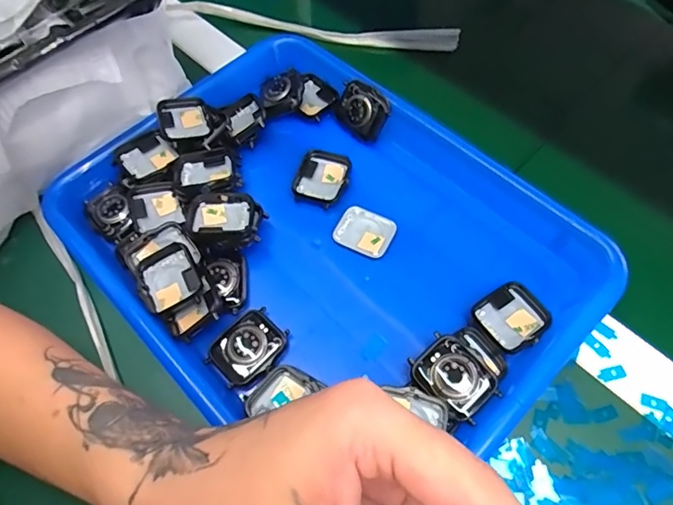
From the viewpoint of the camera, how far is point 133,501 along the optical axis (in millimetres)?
159

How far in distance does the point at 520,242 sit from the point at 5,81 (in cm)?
33.8

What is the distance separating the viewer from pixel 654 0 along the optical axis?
469 millimetres

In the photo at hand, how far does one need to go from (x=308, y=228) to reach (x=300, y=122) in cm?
9.7

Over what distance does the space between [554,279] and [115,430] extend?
261 mm

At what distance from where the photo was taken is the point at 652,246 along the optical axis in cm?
103.5

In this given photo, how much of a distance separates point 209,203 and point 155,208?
4.7 cm

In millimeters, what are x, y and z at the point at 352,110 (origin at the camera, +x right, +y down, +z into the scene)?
(12, -110, 371)

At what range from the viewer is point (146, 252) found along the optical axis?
319mm

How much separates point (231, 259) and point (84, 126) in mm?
148

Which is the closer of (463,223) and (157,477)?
(157,477)

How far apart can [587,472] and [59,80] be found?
0.383 meters

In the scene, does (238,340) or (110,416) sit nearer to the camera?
(110,416)

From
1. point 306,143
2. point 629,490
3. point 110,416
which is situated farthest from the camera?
point 306,143

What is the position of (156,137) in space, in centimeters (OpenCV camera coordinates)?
(-13.7, -8.7, 36.3)

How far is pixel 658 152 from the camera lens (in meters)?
0.980

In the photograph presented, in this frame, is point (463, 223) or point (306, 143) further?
point (306, 143)

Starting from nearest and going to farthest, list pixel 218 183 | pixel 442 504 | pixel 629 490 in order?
1. pixel 442 504
2. pixel 629 490
3. pixel 218 183

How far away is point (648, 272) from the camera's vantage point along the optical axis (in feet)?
3.285

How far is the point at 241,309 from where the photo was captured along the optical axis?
0.314 m

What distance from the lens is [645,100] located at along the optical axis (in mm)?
932

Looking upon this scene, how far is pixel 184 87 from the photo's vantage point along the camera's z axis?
0.384 meters

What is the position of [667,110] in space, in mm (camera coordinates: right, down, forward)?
(640, -274, 930)
